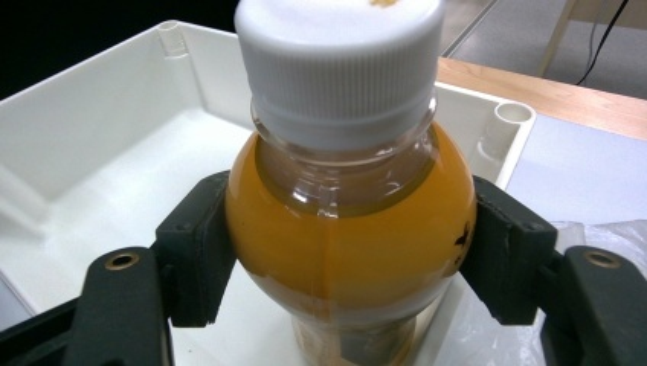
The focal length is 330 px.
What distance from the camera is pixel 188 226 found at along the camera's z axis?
0.073 meters

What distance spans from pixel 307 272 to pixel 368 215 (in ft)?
0.058

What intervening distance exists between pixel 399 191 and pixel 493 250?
33mm

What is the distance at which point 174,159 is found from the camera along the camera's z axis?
0.286m

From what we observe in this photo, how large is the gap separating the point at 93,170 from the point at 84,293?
26.1 cm

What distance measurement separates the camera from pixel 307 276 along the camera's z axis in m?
0.070

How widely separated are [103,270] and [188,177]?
0.218 metres

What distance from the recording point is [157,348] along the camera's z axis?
4.8cm

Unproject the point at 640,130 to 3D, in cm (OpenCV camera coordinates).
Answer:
(27.2, -4.6, 28.2)

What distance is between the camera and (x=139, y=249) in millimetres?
71

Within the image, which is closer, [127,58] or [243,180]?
[243,180]

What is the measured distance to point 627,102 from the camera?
0.307 metres

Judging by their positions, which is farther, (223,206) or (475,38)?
(475,38)

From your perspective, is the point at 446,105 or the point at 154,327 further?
the point at 446,105

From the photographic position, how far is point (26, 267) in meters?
0.210

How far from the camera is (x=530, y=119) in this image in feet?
0.515

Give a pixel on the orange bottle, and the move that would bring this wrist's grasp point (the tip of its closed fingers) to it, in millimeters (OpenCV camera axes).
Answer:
[347, 229], offset (-4, 1, -45)

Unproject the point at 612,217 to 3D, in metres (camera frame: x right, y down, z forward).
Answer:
(0.184, 0.021, 0.208)
